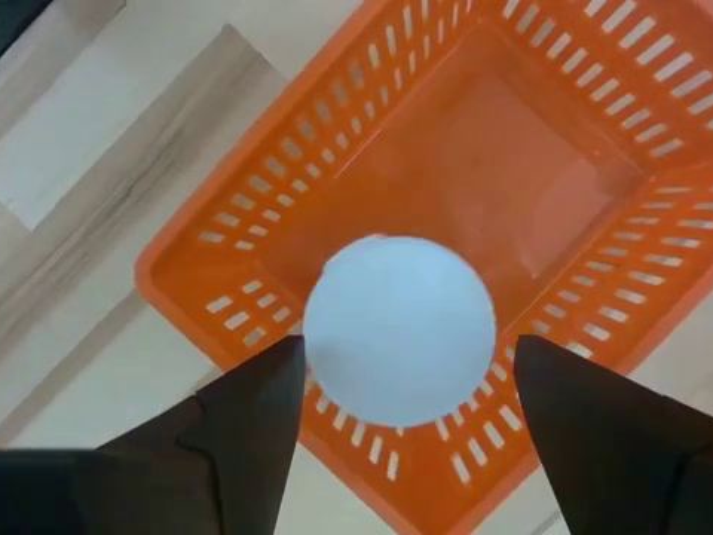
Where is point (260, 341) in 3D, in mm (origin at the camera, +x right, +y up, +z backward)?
(-28, -22, -143)

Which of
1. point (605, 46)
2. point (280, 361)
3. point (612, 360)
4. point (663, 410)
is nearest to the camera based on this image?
point (663, 410)

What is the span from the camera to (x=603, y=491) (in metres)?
0.072

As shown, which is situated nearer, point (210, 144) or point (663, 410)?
point (663, 410)

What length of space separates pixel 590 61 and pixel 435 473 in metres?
0.137

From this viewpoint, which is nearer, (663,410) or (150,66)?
(663,410)

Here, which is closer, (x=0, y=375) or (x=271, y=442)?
(x=271, y=442)

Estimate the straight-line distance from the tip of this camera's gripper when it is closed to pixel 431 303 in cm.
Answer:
1.2

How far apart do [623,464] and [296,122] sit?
0.106 m

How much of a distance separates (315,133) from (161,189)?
0.242ft

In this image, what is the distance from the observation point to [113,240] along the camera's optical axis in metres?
0.184

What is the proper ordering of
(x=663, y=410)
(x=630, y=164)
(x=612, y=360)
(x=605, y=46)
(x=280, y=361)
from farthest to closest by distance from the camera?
(x=630, y=164) > (x=605, y=46) > (x=612, y=360) > (x=280, y=361) > (x=663, y=410)

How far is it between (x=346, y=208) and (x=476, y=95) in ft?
0.203

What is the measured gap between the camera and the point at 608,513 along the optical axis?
0.071 metres

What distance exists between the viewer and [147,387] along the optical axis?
18.6 cm

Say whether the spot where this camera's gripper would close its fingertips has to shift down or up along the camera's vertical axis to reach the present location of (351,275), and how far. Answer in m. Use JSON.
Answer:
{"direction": "up", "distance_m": 0.017}

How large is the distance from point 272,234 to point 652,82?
131mm

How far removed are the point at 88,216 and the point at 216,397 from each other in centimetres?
14.3

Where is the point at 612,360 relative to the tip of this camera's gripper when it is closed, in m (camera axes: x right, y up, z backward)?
(0.054, -0.005, -0.014)

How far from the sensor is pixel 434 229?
0.582 feet

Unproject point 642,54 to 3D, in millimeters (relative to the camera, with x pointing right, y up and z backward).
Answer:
(83, 62, -137)

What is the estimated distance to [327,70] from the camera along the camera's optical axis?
121mm

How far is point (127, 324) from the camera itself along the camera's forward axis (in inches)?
7.28

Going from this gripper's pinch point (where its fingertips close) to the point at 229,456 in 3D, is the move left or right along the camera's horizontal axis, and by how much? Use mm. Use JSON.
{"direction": "left", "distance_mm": 29}

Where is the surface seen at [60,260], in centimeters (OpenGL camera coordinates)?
(-11.4, 0.3, -18.5)

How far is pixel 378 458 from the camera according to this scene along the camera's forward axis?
0.136m

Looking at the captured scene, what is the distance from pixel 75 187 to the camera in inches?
7.24
